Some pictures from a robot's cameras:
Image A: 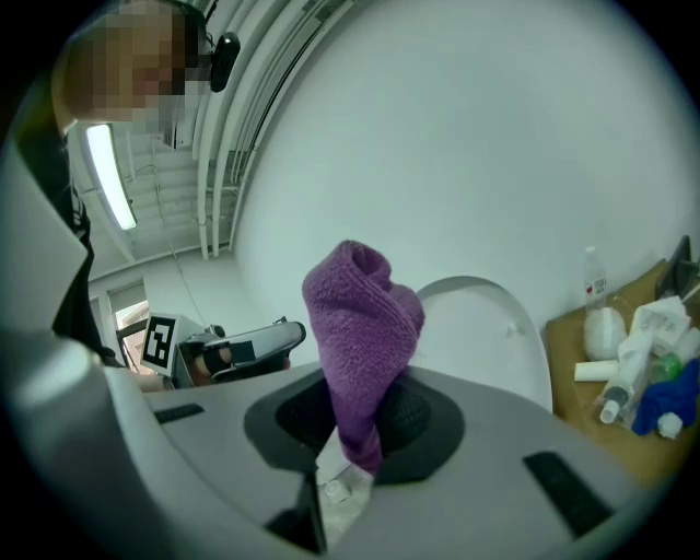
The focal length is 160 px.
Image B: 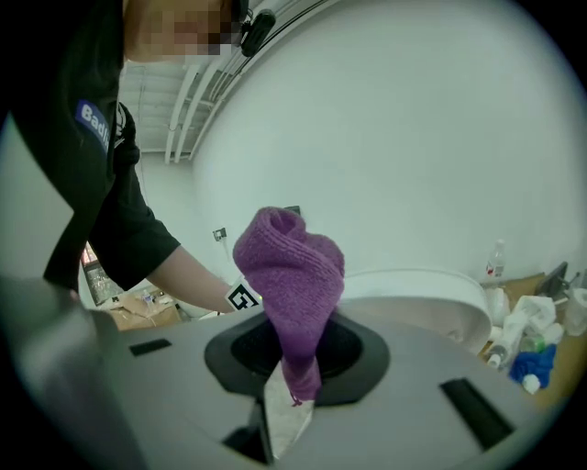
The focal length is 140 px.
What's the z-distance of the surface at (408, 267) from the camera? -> Roughly 49.4 cm.
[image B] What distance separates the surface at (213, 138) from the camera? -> Roughly 134.6 cm.
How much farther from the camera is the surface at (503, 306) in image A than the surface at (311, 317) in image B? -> 21.7 cm.
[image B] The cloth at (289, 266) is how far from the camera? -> Roughly 7.1 cm.
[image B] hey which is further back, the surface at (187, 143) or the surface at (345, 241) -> The surface at (187, 143).
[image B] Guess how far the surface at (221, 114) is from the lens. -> Roughly 116.4 cm.
